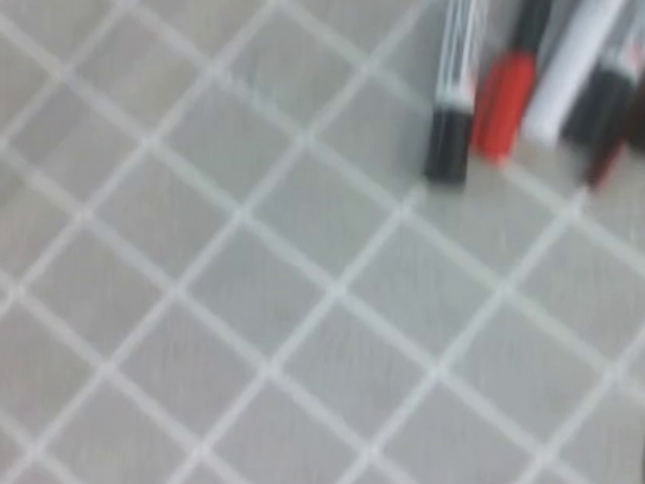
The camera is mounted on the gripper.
- So how far away from us is the surface at (x=446, y=92) in this picture, in centimeters? Tell me briefly.
- Maybe 35.8 centimeters.
- depth of the surface at (x=48, y=481)
[centimeters] Tell me briefly.
- About 35.7 centimeters.
- how far away is the surface at (x=263, y=46) from the camera in this shot
[centimeters] Tell me briefly.
- It's roughly 37.8 centimeters from the lens.
- What depth would a depth sensor at the camera report for the surface at (x=16, y=41), in centimeters? Tell me briefly.
- Around 39.3 centimeters.
- The surface at (x=3, y=52) — depth, in centimeters? Tell me briefly.
- The depth is 39.3 centimeters.
- is the camera less than 60 centimeters away from the surface at (x=52, y=92)
Write 1 for yes and 0 for no.
- 1
- I'd like the distance from the camera to the surface at (x=241, y=426). [centimeters] Tell me briefly.
- The surface at (x=241, y=426) sits about 35.1 centimeters away.
